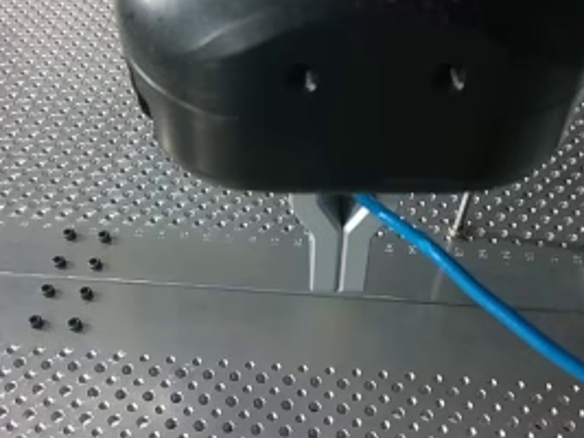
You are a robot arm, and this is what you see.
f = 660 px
The spot at column 217, row 274 appears at a camera distance of 55.1 centimeters.
In terms of distance to the camera, between the spot at column 370, row 360 and the spot at column 5, row 71 the larger belongs to the spot at column 5, row 71.
In camera coordinates, the spot at column 484, row 436 has a depth of 46.1 centimeters.
